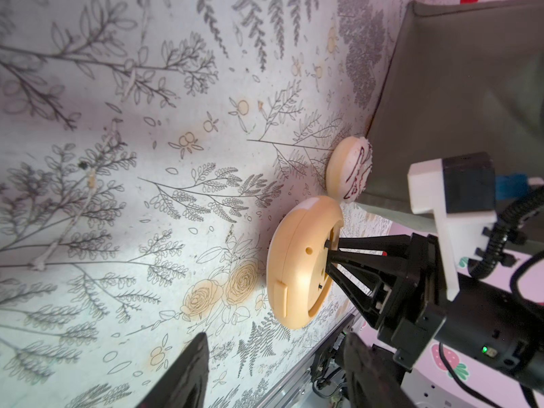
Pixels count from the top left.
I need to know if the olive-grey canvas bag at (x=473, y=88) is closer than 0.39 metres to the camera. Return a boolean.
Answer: true
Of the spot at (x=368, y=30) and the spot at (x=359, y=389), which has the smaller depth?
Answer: spot at (x=359, y=389)
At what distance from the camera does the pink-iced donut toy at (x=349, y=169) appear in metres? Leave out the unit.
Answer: 0.217
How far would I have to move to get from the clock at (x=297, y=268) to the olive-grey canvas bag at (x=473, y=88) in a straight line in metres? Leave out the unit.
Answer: 0.259
